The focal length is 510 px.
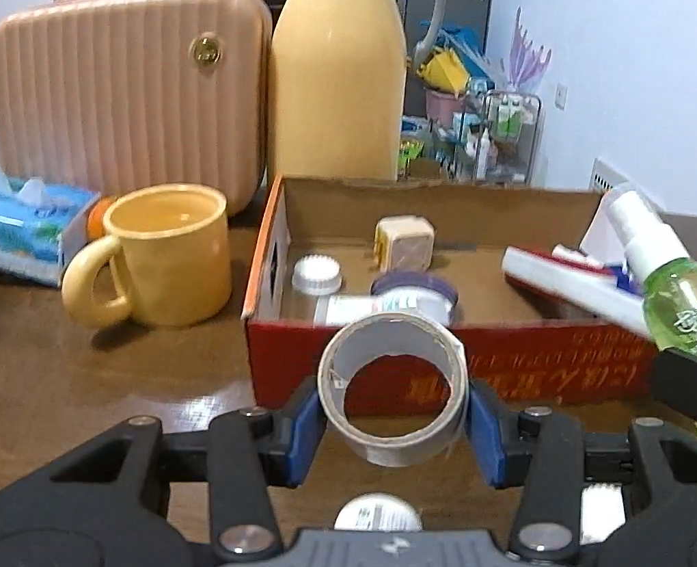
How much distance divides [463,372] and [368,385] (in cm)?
14.9

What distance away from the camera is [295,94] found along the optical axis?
0.450 metres

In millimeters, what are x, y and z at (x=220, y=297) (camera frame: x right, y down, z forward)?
(-97, 11, 379)

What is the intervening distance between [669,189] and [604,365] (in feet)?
3.505

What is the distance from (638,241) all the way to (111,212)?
13.64 inches

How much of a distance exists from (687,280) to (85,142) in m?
0.503

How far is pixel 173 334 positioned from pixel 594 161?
59.06 inches

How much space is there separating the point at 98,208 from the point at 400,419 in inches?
12.99

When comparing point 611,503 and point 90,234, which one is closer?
point 611,503

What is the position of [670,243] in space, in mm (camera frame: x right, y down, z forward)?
(113, -14, 154)

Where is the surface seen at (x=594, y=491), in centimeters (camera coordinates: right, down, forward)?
(12.4, 10.9, 22.6)

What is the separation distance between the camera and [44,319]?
1.177ft

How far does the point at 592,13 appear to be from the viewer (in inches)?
56.03

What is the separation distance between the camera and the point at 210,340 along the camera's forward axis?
355mm

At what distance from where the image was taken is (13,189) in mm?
386

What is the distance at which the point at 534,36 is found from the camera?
1.971 metres

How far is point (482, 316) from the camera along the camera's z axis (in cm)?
39.5

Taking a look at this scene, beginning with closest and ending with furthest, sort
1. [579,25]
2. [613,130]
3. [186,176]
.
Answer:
[186,176] < [613,130] < [579,25]

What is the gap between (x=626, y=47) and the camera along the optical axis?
1.237 metres

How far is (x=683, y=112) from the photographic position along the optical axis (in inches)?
39.41

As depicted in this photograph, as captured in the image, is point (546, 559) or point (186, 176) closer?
point (546, 559)

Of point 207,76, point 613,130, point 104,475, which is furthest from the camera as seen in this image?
point 613,130

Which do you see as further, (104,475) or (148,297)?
(148,297)
